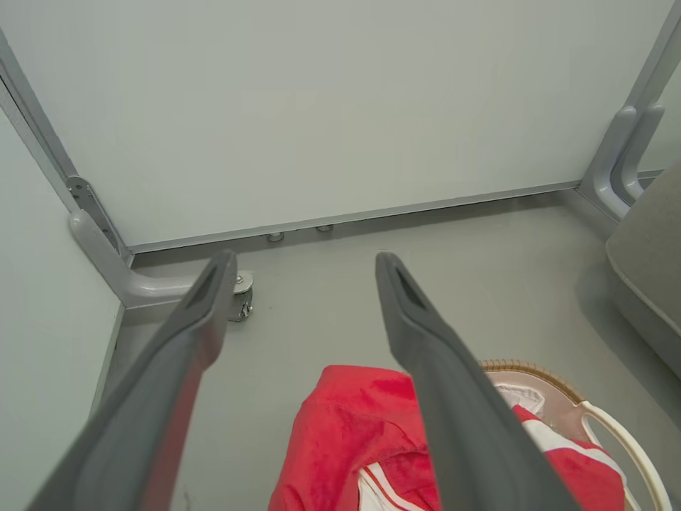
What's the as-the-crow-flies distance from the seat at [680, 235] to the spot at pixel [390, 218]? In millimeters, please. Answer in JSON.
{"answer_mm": 462}
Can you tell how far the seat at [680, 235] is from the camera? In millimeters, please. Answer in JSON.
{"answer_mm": 453}
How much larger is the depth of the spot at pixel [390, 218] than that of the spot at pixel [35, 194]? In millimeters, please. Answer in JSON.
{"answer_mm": 459}
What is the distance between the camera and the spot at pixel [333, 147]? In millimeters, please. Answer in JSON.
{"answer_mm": 570}
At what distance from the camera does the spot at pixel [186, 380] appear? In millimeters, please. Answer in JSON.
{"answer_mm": 69}
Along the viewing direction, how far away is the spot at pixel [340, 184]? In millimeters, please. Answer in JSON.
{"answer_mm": 625}
